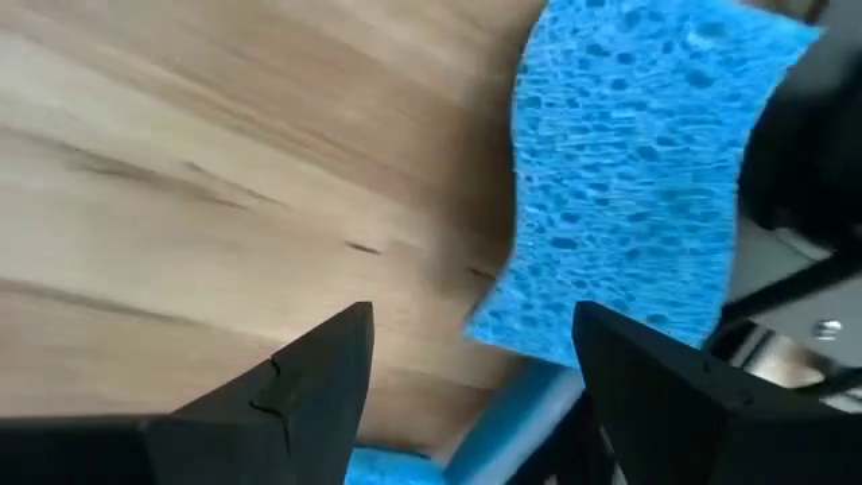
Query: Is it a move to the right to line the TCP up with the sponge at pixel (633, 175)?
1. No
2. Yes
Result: 2.
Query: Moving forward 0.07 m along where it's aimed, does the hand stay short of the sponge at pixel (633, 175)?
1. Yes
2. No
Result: 2.
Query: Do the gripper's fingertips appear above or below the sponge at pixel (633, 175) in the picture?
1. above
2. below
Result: 2.
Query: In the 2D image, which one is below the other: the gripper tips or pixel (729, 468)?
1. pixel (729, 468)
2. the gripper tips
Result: 1.
